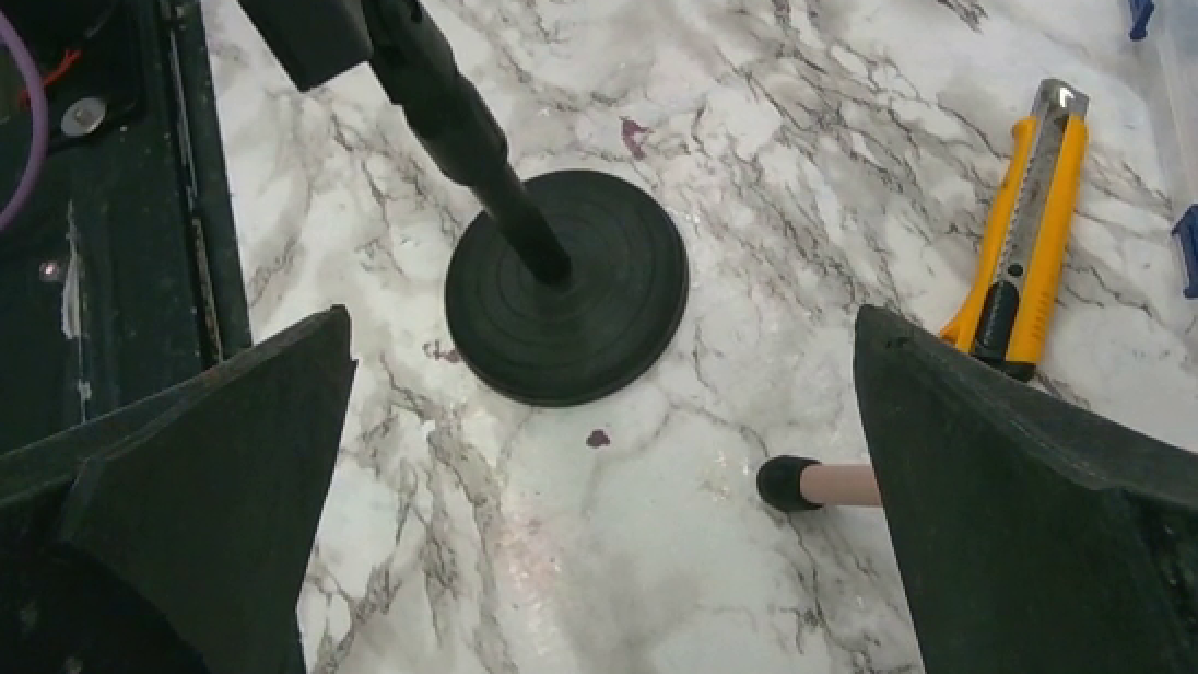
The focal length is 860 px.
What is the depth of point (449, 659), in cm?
32.2
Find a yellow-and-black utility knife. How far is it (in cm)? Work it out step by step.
Location: (1002, 320)
Edges: (991, 213), (1065, 238)
Apparent size = √((1065 - 991)² + (238 - 213)²) = 78 px
True size ≈ 2.9 cm
Depth = focal length · true size / apparent size = 860 · 2.9 / 78 = 32.0 cm
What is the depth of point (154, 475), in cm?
8.9
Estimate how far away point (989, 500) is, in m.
0.09
